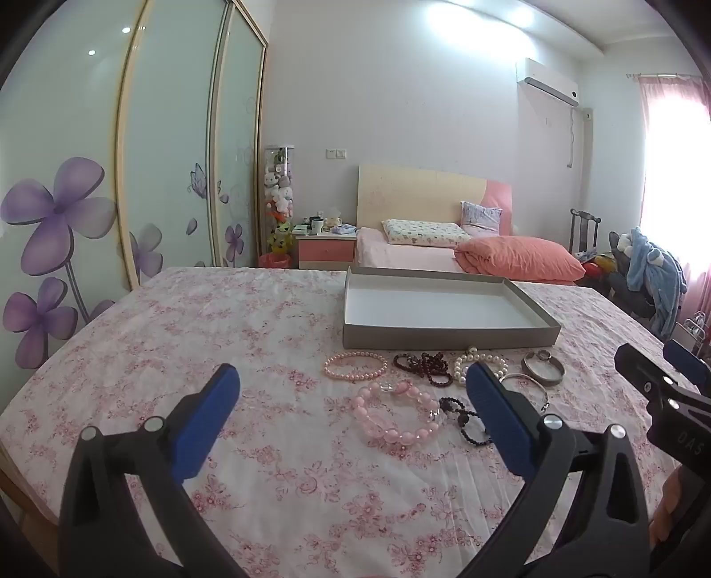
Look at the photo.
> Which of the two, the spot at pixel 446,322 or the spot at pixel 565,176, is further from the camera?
the spot at pixel 565,176
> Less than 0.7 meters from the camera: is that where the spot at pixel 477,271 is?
no
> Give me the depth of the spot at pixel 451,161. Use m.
2.15 meters
